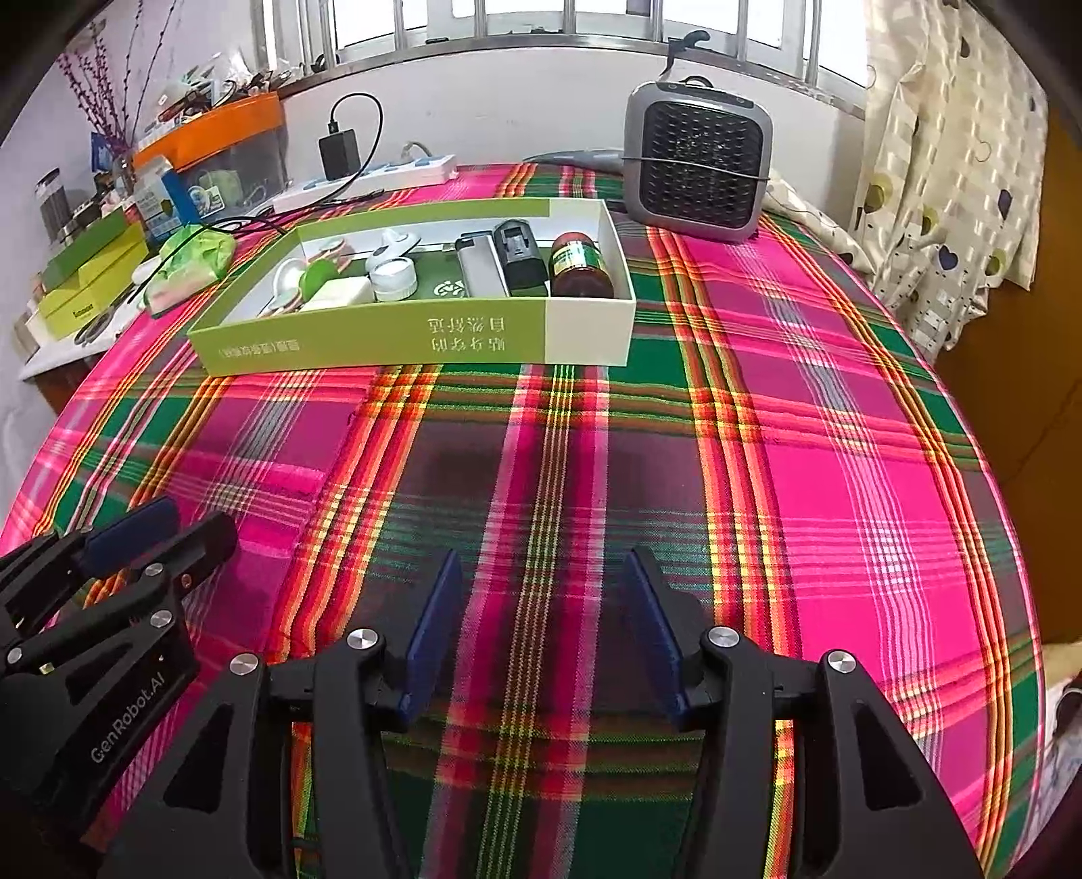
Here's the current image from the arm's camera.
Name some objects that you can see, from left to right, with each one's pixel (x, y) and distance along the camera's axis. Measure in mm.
green cardboard box: [229, 338], 169 mm
black plastic device: [339, 150], 379 mm
black power adapter: [340, 159], 389 mm
white power strip: [423, 171], 395 mm
silver rectangular device: [483, 274], 202 mm
black plastic device: [524, 268], 217 mm
brown glass jar: [577, 267], 184 mm
gray space heater: [697, 159], 238 mm

